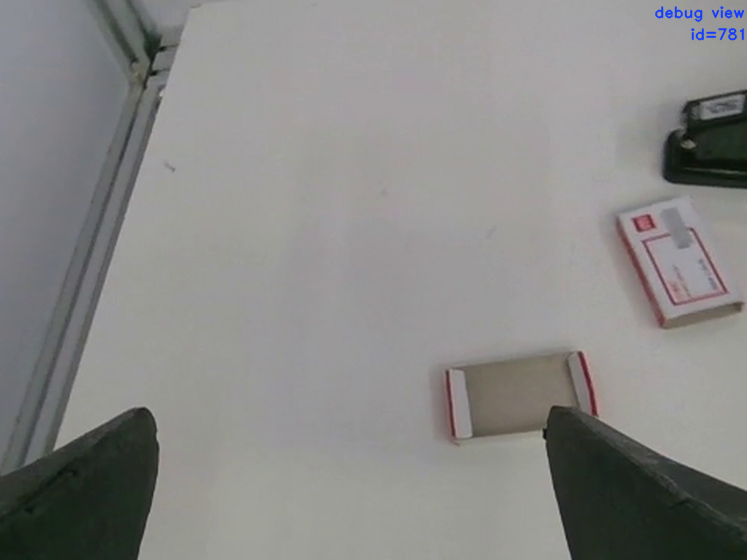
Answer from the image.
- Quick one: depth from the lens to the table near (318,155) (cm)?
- 43.9 cm
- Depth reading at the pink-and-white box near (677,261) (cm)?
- 33.7 cm
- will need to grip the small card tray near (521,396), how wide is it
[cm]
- 3.8 cm
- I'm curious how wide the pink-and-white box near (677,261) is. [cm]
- 3.7 cm
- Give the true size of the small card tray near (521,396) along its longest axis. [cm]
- 7.0 cm
